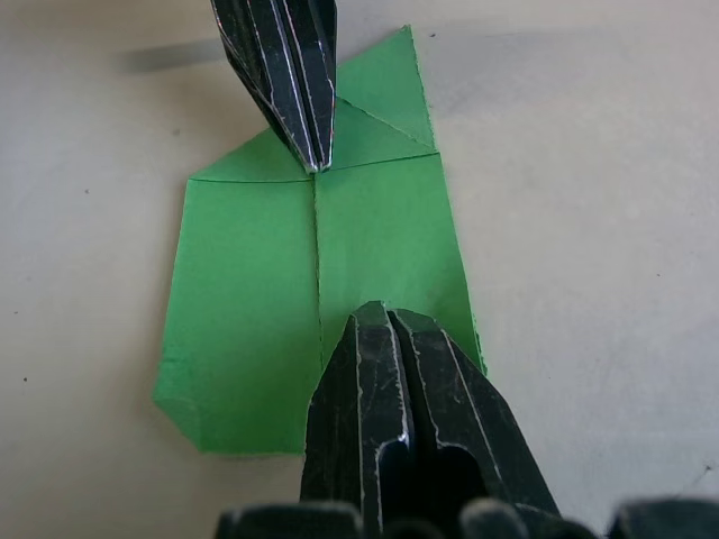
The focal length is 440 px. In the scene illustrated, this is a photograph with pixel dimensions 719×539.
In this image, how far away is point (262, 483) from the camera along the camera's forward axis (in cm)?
8.7

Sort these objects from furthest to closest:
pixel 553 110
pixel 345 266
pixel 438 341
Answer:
pixel 553 110
pixel 345 266
pixel 438 341

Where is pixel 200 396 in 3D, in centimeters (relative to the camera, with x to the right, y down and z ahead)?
(-3.5, 2.8, 9.5)

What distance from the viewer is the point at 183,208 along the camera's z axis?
11.9 centimetres

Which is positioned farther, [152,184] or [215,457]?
[152,184]

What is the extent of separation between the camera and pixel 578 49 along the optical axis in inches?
5.95

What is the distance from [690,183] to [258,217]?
0.121 metres

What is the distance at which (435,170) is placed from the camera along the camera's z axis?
124 millimetres

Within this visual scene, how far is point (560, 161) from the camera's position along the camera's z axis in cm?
12.6

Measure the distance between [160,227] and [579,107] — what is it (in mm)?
131

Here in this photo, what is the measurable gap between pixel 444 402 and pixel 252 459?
48 mm

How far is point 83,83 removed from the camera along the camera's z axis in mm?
143

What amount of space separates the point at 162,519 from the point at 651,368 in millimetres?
108

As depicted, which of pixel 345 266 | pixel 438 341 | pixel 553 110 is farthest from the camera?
pixel 553 110

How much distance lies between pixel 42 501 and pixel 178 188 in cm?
7.9

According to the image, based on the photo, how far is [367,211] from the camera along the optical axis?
0.117m

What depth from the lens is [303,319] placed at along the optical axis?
10.4cm

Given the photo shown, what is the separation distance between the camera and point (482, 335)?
10.1 cm

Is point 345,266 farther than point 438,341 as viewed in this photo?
Yes

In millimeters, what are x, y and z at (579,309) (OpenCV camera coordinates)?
(52, 10, 105)

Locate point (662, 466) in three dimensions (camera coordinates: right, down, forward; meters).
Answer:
(0.061, 0.041, 0.088)

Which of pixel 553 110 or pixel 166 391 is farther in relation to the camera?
pixel 553 110

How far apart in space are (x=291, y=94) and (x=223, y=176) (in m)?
0.030
